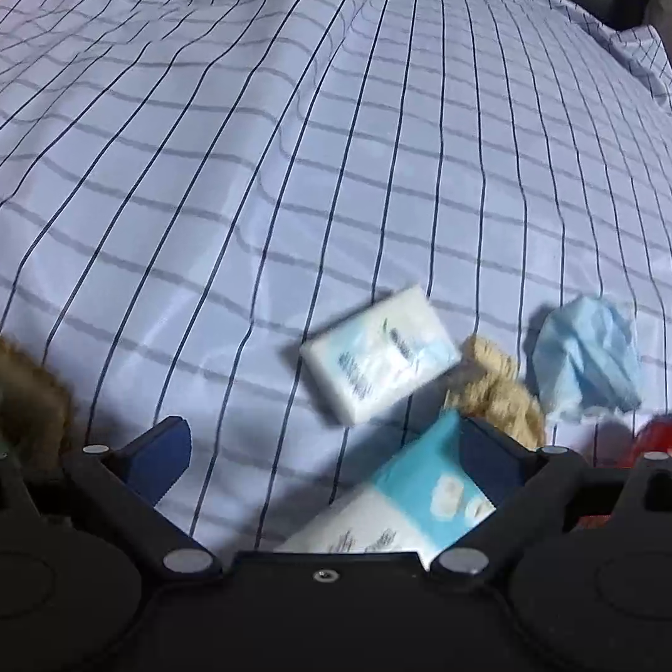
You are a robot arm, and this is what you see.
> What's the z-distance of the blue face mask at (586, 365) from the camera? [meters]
about 0.260 meters
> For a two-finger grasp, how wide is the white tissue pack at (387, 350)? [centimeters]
about 5.0 centimeters
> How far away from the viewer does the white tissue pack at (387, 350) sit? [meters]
about 0.243 meters
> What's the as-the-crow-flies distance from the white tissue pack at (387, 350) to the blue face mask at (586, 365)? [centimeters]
about 13.2 centimeters
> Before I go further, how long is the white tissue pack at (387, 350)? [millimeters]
about 75 millimeters
